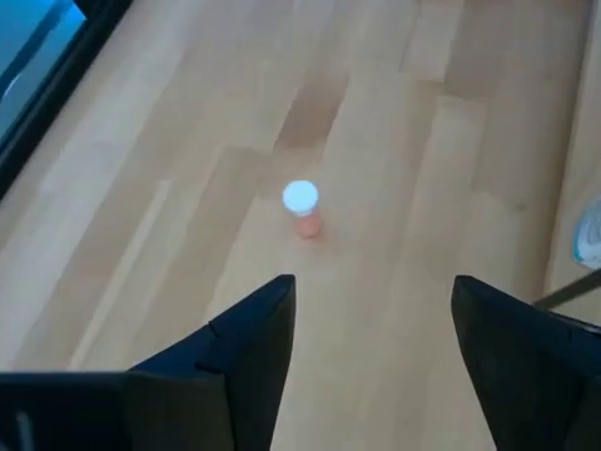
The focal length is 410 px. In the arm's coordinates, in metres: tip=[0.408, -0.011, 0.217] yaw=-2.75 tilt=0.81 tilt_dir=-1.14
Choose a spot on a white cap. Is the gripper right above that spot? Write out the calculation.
White cap: pixel (301, 193)
Spot straight below the gripper: (361, 383)
Offset right in the image ≈ -0.043 m
Offset up in the image ≈ 0.126 m
Image right, in the arm's axes = (cos(yaw), sin(yaw)) = (cos(-2.75), sin(-2.75)) = (-0.924, -0.382)
Image up, in the arm's axes = (-sin(yaw), cos(yaw)) = (0.382, -0.924)
Move = offset right * image right + offset up * image up = -0.043 * (-0.924, -0.382) + 0.126 * (0.382, -0.924) = (0.088, -0.100) m
New position = tip + move = (0.408, -0.011) + (0.088, -0.100) = (0.496, -0.111) m
Length of the move = sqrt(0.088^2 + (-0.100)^2) = 0.133 m
Lined up (within 0.02 m)? 0.133 >= 0.02, so no
